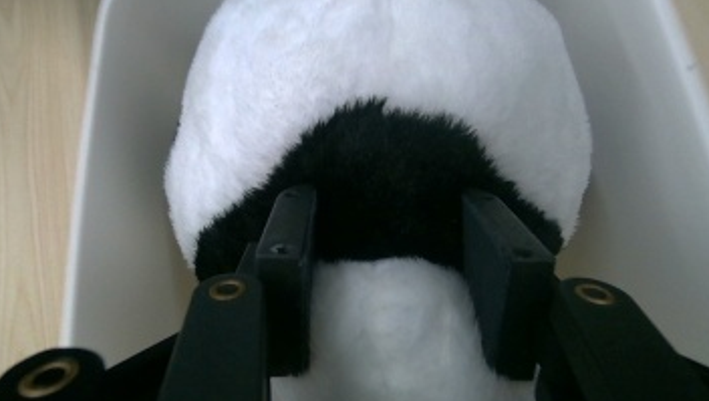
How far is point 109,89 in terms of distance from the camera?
5.95 inches

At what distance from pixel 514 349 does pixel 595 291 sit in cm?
1.7

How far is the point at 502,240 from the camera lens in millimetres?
79

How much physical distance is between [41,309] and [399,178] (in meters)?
0.289

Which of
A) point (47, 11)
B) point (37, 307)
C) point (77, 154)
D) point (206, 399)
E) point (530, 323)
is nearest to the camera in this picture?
point (206, 399)

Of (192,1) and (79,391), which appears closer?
(79,391)

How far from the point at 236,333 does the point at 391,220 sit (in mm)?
46

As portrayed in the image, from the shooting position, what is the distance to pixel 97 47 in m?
0.145

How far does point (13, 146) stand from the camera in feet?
1.002

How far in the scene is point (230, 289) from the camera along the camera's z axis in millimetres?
70

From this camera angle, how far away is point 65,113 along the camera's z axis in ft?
1.012

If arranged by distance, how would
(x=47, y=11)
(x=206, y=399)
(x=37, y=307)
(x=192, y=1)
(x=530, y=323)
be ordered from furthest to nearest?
(x=47, y=11)
(x=37, y=307)
(x=192, y=1)
(x=530, y=323)
(x=206, y=399)

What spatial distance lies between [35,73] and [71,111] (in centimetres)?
4.9

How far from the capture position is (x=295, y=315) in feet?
0.247

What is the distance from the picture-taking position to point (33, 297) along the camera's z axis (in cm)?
27.8

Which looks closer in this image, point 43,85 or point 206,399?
point 206,399

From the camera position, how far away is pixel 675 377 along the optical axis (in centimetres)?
5.5

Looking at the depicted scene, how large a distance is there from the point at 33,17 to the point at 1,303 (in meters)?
0.220

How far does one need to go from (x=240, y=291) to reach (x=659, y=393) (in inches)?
2.21

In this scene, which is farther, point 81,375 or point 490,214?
point 490,214

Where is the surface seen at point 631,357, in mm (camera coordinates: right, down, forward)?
(36, 20, 58)

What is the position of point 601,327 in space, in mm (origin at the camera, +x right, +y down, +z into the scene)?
(35, 18, 63)

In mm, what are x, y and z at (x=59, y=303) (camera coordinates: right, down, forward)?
(-191, 67, 276)
